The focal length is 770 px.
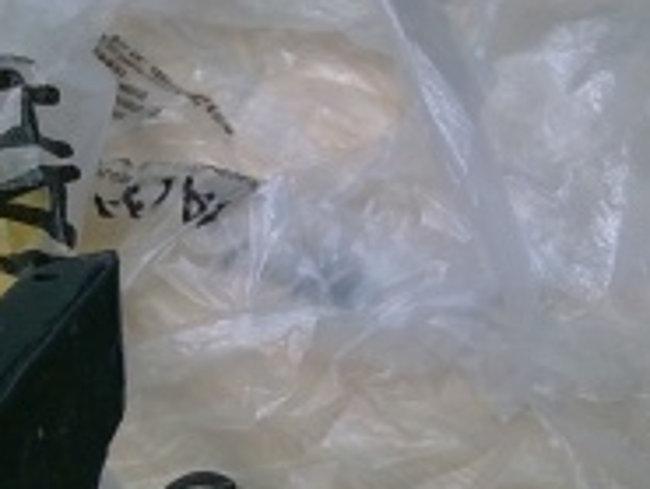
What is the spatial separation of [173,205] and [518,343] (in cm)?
10.7

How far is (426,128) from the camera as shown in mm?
229

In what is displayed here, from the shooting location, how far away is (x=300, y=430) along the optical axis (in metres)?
0.197

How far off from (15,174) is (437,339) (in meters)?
0.120

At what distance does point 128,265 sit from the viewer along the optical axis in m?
0.229

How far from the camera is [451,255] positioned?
0.215 metres

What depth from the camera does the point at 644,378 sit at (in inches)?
7.19

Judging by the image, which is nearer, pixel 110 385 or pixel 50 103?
pixel 110 385

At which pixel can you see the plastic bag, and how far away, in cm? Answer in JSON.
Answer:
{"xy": [332, 117], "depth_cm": 25.4}

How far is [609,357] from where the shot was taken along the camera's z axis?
187mm

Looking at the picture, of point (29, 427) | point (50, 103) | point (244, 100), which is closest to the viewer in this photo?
point (29, 427)

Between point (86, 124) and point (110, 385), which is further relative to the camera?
point (86, 124)

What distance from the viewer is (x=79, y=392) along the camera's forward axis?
8.3 centimetres

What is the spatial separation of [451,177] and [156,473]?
0.115 meters

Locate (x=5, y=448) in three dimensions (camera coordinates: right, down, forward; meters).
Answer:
(-0.028, 0.018, 0.066)

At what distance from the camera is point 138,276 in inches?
8.96

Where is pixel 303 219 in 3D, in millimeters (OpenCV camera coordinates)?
(-6, -7, 225)

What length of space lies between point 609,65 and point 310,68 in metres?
0.100
